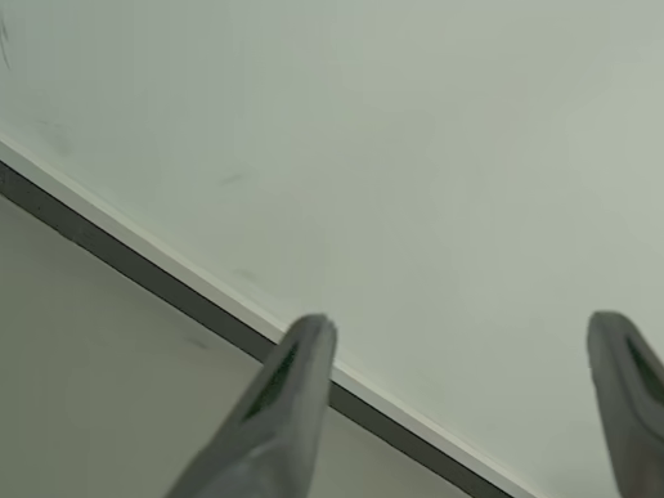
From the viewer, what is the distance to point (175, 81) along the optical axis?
2.294 feet

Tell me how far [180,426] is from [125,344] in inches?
4.58

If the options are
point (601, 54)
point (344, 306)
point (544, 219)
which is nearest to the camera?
point (601, 54)

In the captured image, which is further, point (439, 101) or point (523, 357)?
point (523, 357)

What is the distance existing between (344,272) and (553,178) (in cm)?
27.0

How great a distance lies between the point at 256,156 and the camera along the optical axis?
2.362 feet

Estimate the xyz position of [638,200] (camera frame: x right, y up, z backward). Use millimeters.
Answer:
(336, 55, -647)

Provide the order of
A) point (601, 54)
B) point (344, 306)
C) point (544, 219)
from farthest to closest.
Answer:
point (344, 306)
point (544, 219)
point (601, 54)

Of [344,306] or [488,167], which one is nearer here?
[488,167]

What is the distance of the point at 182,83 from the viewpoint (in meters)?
0.70

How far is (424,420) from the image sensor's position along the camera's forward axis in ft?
2.78

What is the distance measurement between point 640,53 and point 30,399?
683 millimetres

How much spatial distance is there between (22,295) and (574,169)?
0.61 m

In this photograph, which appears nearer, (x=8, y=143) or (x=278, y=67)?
(x=278, y=67)

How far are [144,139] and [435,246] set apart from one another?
1.121 feet

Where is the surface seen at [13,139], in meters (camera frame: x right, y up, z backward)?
(-0.349, 0.120, -0.769)

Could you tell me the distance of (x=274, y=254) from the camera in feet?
2.54

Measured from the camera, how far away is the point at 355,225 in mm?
734

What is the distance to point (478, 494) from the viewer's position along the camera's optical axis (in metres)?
0.89

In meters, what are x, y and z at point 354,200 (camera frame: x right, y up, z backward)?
(0.027, 0.055, -0.719)

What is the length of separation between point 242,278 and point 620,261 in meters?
0.46

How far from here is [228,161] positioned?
730 mm

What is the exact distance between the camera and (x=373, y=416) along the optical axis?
856mm
